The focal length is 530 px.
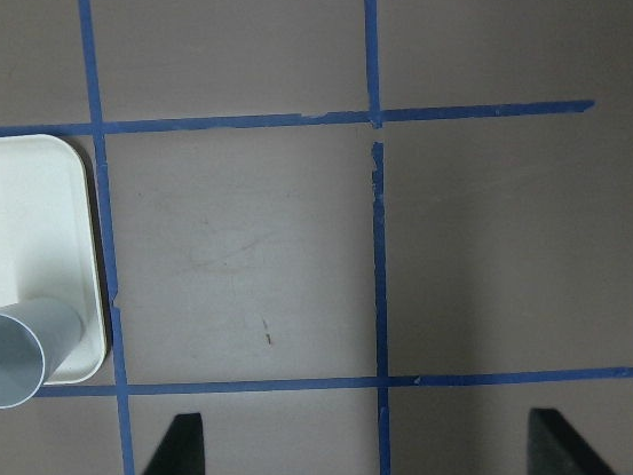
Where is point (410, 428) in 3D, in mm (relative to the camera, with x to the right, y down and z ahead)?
(87, 178, 495)

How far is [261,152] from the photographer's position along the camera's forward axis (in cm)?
46.0

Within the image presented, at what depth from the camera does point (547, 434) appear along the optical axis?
0.436ft

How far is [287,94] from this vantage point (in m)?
0.45

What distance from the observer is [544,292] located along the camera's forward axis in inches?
18.58

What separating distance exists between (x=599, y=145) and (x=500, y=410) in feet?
0.82

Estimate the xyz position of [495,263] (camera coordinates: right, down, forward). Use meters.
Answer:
(0.158, 0.023, 0.469)

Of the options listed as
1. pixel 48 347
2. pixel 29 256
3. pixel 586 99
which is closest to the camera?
pixel 48 347

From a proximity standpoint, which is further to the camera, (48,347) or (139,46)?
(139,46)

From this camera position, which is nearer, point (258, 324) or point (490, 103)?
point (490, 103)

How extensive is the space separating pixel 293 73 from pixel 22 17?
23.4 cm

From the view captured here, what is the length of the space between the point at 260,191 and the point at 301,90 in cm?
9.3

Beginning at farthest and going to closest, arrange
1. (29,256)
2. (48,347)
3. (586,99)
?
(29,256), (586,99), (48,347)

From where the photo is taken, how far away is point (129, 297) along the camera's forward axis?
0.48 metres

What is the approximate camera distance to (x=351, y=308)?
47.9cm

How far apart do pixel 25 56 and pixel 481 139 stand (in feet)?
1.30

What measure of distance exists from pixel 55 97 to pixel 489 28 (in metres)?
0.37

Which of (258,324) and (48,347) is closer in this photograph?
(48,347)

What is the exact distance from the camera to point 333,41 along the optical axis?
44.4 centimetres

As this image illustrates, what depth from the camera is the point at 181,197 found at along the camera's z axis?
0.47m

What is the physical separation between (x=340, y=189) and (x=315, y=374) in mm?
172

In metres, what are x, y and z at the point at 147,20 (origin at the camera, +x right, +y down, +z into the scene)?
(-0.142, -0.183, 0.446)

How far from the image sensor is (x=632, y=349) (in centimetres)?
47.8
